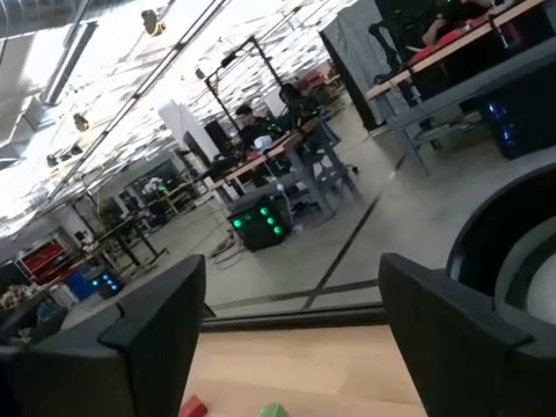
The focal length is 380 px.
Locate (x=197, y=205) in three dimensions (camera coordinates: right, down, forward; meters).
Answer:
(-1.288, -0.048, 5.944)

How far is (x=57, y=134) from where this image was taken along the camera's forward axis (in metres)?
4.979

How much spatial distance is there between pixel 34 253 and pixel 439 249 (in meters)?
5.120

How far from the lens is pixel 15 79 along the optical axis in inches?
152.02

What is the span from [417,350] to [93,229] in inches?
232.62

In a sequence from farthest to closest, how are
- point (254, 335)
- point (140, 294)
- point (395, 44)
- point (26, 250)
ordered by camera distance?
point (26, 250) → point (395, 44) → point (254, 335) → point (140, 294)

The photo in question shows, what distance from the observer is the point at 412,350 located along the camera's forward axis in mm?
89

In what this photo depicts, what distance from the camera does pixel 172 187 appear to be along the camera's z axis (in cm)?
564.2

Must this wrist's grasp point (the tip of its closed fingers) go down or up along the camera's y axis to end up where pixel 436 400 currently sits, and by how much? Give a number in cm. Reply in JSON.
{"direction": "down", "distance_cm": 2.3}

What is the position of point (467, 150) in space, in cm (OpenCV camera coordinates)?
(154.8, -48.0, 313.7)

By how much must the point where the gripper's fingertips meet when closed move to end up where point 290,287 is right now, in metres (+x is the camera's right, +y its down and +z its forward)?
(0.081, 0.571, 2.700)

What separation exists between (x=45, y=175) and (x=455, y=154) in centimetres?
497.7

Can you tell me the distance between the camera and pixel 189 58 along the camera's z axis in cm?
518.7

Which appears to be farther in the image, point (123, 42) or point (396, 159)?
point (123, 42)

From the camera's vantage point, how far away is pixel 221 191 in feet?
14.104

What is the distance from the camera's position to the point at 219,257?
4.565m

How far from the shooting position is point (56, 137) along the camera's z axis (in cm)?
497.3

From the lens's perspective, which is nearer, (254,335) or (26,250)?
(254,335)

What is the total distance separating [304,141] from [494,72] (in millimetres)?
1708

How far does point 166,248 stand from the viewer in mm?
5691

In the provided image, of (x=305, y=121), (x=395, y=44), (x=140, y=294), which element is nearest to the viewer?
(x=140, y=294)

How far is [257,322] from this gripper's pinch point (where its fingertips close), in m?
0.532

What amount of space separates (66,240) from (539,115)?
547.6cm

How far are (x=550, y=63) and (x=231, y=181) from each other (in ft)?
9.548

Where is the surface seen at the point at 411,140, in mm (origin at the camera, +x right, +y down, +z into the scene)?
(1108, -565, 3173)

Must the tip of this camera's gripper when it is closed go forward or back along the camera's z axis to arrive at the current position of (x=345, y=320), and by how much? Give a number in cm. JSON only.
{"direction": "forward", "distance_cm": 37.7}

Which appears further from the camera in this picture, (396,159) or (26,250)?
(26,250)
